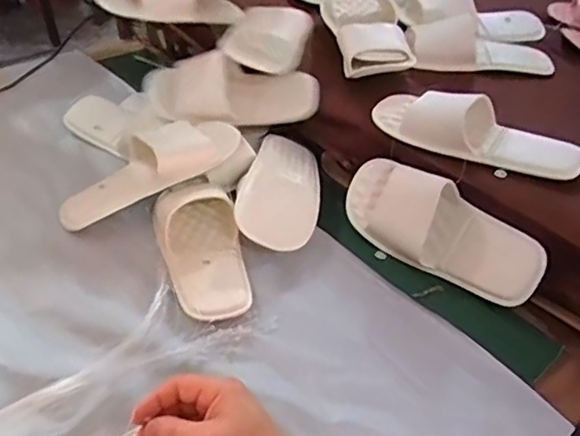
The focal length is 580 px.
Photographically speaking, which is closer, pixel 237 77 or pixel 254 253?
pixel 254 253

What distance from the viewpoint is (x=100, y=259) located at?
66.4 centimetres

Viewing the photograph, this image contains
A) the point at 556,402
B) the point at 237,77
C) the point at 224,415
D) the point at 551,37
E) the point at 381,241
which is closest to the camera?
the point at 224,415

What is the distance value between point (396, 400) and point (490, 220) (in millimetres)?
236

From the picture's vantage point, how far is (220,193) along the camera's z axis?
2.286 feet

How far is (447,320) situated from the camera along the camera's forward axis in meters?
0.618

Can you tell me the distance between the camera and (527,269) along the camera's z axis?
62.7 centimetres

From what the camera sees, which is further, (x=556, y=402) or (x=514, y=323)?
(x=514, y=323)

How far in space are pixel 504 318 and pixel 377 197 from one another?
0.666 ft

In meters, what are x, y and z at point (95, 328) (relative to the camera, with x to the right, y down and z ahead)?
(-0.198, 0.112, 0.588)

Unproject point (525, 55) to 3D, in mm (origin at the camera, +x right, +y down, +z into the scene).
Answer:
(368, -253, 904)

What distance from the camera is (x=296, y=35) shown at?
2.572ft

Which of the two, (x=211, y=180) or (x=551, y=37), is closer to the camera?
(x=211, y=180)

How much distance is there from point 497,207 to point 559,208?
0.246ft

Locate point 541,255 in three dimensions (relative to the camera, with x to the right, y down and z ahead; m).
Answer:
(0.266, 0.039, 0.611)

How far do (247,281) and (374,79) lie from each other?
35.4cm

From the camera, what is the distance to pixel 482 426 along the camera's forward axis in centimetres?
54.5

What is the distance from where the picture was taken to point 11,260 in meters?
0.653

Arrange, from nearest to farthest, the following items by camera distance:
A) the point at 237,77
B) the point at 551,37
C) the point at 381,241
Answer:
1. the point at 381,241
2. the point at 237,77
3. the point at 551,37

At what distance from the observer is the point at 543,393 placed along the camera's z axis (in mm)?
573

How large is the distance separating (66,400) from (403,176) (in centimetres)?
44.1

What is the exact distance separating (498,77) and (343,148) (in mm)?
289

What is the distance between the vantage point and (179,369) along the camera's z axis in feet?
1.795
